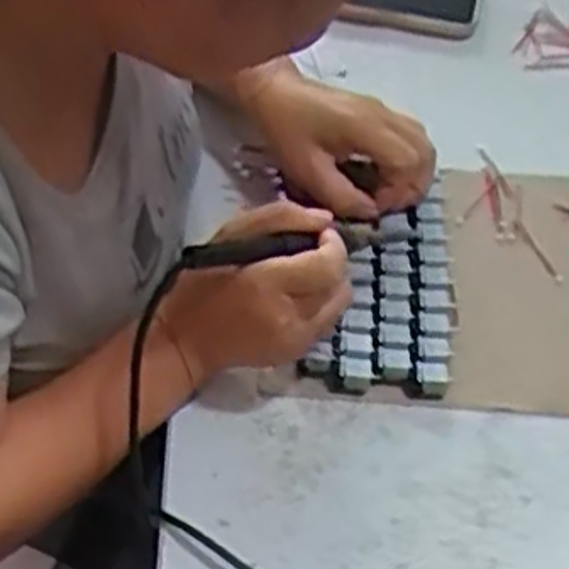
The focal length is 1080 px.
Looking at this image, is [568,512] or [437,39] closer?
[568,512]

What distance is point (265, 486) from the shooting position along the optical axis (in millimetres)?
616

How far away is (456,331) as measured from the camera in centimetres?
68.9

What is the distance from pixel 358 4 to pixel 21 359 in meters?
0.417

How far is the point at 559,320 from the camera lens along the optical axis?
70.4cm

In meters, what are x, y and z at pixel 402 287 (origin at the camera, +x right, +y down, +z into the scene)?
(0.077, 0.002, 0.711)

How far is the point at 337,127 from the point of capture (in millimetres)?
718

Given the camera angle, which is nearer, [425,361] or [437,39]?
[425,361]

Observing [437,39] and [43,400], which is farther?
[437,39]

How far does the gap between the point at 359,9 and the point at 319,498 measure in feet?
1.374

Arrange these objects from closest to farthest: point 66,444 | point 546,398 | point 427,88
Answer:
point 66,444 → point 546,398 → point 427,88

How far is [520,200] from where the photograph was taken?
2.579 feet

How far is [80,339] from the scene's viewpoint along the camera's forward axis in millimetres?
637

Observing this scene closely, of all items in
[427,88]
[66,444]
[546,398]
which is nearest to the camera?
[66,444]

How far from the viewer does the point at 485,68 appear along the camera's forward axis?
0.878 m

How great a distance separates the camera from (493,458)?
638 mm

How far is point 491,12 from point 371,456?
0.447 metres

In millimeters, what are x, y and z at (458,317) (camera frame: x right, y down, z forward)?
(111, 22, 695)

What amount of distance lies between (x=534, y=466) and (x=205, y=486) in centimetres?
19.4

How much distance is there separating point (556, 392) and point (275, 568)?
0.212 metres

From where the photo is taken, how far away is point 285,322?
59.8cm

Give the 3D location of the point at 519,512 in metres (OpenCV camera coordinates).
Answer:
(0.134, 0.130, 0.614)

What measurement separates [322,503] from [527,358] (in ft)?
0.545
